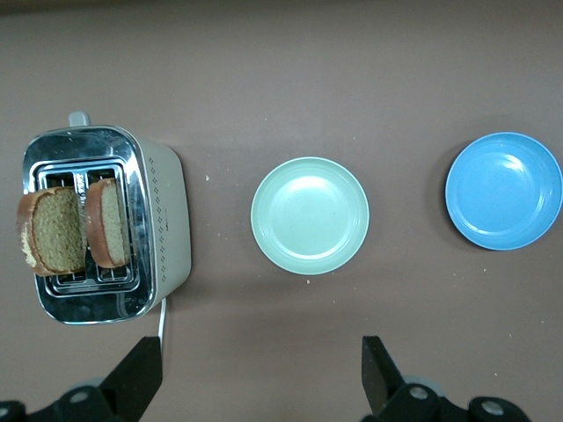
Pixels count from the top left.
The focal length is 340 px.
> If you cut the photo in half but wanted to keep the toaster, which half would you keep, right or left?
left
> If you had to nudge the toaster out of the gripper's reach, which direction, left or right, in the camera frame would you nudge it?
left
